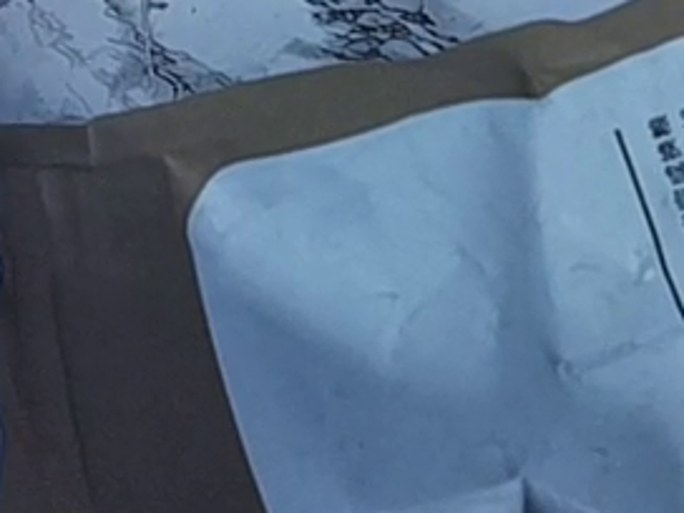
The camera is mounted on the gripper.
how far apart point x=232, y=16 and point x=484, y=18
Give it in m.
Roughly 0.085 metres

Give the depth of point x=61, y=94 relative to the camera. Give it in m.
Roughly 0.287 metres

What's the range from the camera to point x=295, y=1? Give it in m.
Roughly 0.284 metres

